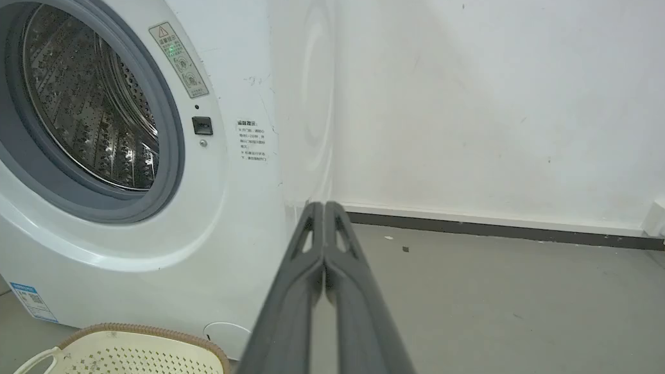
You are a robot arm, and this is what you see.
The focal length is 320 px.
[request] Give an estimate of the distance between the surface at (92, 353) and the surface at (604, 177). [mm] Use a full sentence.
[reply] A string stretched from the surface at (92, 353) to the surface at (604, 177) would measure 1199 millimetres.
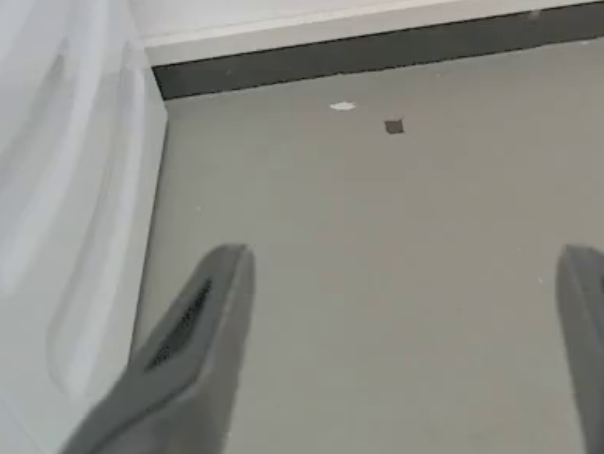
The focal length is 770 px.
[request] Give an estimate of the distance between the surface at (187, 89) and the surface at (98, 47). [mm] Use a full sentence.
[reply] A string stretched from the surface at (187, 89) to the surface at (98, 47) would measure 194 millimetres.
